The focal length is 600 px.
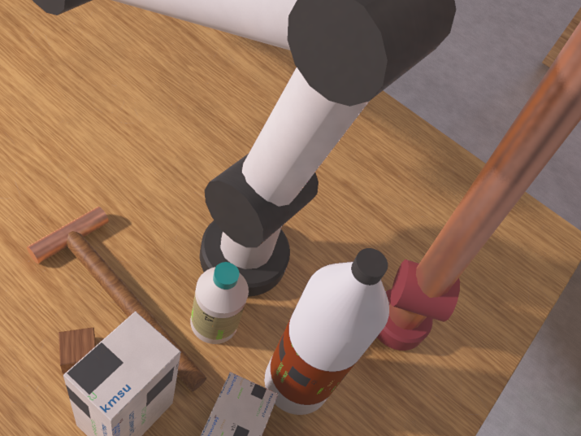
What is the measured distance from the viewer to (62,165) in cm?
90.7

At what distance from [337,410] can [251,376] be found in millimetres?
120

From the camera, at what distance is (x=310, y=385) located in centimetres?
68.4

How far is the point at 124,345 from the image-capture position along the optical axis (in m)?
0.600

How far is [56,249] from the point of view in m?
0.809

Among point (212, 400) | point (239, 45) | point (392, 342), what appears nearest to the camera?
point (212, 400)

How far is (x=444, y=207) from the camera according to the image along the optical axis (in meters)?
1.021

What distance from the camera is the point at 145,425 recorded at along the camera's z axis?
0.694 meters

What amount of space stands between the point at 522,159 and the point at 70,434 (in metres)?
0.582

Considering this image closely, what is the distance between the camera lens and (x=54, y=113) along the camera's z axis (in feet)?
3.150

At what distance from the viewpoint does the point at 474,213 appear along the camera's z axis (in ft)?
2.124

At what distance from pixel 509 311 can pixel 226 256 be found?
0.444 metres

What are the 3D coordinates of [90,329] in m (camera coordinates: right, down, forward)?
(-0.247, 0.137, 0.743)

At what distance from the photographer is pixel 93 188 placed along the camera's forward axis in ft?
2.939

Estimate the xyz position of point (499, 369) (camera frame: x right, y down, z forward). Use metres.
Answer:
(0.299, 0.217, 0.867)

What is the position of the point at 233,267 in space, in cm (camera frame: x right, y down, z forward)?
(-6.8, 5.8, 71.5)

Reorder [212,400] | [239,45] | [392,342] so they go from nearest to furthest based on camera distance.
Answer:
[212,400]
[392,342]
[239,45]

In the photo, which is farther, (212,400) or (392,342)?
(392,342)

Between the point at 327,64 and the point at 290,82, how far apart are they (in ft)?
0.307

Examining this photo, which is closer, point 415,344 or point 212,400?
point 212,400

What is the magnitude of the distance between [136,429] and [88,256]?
247 millimetres

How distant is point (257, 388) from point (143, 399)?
143 mm
